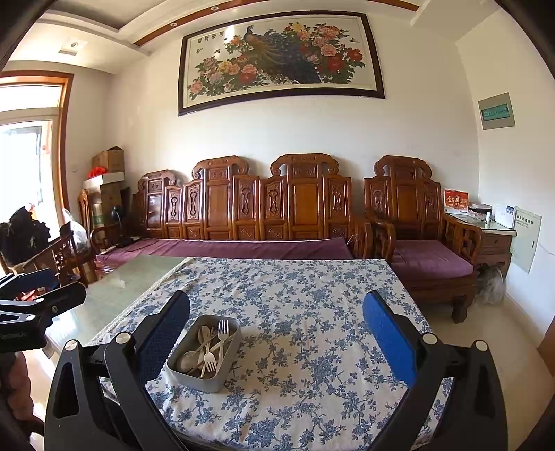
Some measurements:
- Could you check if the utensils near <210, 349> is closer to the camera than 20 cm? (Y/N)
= N
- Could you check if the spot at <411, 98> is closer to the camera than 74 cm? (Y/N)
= N
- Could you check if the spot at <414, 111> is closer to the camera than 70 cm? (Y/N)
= N
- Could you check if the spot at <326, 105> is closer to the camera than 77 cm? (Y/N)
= N
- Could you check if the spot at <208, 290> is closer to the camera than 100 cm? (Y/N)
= Y
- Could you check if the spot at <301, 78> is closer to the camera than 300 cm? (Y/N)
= Y
